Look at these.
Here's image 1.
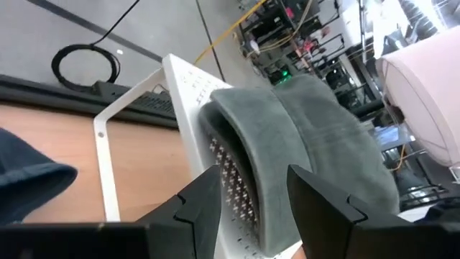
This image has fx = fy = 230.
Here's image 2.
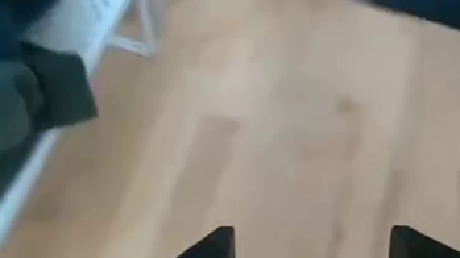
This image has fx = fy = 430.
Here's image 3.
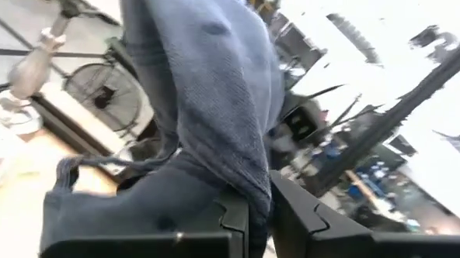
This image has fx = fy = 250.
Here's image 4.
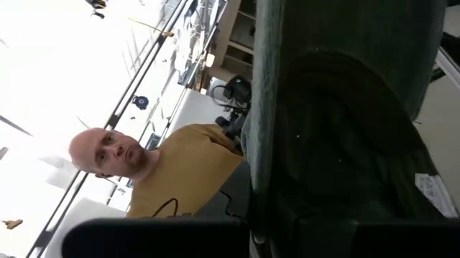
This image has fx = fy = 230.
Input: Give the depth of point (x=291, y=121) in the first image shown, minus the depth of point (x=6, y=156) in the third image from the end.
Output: -13.5 cm
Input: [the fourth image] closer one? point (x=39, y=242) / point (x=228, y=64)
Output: point (x=39, y=242)
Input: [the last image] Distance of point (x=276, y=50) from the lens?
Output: approximately 7.6 cm
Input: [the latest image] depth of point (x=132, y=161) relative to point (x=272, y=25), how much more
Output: approximately 67.4 cm
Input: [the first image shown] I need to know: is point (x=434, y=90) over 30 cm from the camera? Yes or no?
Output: yes
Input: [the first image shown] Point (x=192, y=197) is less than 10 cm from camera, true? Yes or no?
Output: yes
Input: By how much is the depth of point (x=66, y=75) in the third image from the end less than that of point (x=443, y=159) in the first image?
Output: 10.0 cm
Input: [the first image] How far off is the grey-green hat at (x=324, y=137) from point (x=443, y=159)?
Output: approximately 41.0 cm
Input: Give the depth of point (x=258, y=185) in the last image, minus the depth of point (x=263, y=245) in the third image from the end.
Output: -38.1 cm
